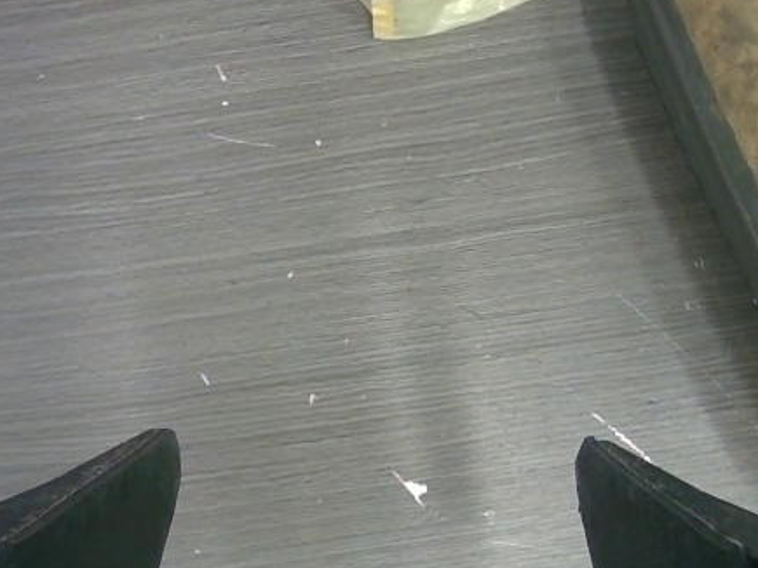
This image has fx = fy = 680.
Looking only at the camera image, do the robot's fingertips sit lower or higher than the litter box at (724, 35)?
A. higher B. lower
B
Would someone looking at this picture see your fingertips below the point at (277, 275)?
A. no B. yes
B
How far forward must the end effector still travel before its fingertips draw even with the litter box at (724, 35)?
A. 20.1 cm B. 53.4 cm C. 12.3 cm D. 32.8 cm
A
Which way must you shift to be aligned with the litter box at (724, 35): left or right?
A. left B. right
B
